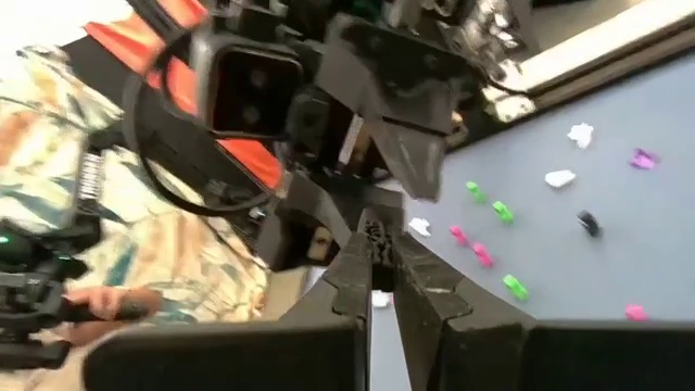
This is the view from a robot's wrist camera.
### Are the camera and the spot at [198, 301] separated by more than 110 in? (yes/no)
No

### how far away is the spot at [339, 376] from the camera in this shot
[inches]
1.4 in

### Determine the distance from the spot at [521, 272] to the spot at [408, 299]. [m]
0.394 m

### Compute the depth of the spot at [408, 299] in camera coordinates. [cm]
8.4 cm

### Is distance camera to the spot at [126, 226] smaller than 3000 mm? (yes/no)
Yes

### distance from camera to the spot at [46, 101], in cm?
141.5 cm

